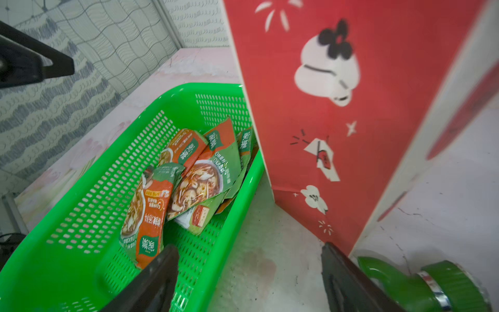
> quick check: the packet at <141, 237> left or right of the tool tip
left
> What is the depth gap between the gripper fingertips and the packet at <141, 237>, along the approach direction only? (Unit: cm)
11.3
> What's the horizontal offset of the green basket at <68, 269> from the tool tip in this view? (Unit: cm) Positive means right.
-25.6
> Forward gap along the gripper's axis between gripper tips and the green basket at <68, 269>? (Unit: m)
0.088
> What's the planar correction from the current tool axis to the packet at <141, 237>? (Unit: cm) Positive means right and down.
[-15.8, 13.1]
